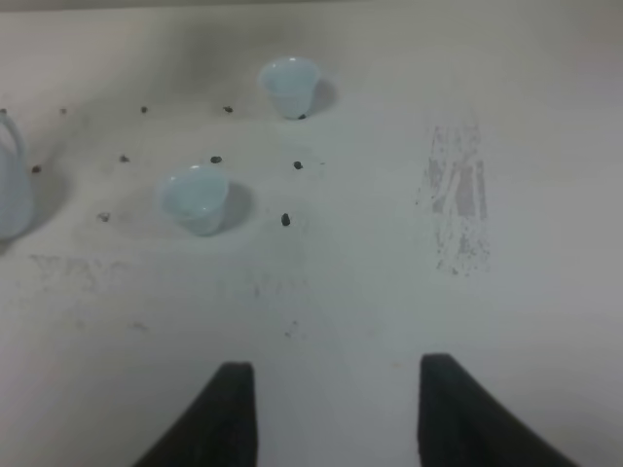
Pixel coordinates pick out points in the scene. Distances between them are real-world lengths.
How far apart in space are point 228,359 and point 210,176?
0.151 meters

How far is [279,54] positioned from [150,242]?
278mm

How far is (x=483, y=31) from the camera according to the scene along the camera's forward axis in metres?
0.634

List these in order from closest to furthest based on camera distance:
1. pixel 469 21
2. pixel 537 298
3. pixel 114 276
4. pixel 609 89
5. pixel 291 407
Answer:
pixel 291 407 < pixel 537 298 < pixel 114 276 < pixel 609 89 < pixel 469 21

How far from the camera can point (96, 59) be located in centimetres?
67.7

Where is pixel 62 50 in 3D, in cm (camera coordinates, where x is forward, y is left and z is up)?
(69.9, 29.1, 22.1)

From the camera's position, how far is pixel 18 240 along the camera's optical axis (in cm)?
50.4

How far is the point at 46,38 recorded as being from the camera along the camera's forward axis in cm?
72.1

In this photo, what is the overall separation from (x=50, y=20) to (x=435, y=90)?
1.641 feet

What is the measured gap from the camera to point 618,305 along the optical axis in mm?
404

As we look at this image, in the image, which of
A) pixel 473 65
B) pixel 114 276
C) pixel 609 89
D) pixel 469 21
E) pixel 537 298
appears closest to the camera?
pixel 537 298

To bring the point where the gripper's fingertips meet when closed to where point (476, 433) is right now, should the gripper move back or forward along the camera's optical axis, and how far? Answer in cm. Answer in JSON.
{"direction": "back", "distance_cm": 3.4}

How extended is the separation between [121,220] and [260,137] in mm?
150

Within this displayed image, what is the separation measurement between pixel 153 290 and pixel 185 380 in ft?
0.283

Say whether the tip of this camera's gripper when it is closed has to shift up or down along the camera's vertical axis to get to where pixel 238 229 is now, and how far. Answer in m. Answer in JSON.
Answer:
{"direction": "up", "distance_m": 0.037}

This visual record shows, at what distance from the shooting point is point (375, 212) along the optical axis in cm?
48.2

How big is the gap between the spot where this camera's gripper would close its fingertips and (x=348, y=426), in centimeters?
26.4

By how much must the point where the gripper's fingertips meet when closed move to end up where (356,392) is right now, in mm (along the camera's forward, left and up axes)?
(262, -26, -70)

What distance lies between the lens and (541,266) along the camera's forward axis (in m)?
0.432

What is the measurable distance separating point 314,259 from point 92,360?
177mm

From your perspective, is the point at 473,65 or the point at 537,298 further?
the point at 473,65

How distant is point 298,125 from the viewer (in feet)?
1.851

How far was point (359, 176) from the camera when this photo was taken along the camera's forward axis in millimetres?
511

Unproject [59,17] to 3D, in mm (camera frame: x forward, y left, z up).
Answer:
(754, 318, 280)

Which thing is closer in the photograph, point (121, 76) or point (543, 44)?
point (543, 44)

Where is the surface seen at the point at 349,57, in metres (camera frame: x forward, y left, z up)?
(0.629, -0.043, 0.192)

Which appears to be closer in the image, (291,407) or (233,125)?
(291,407)
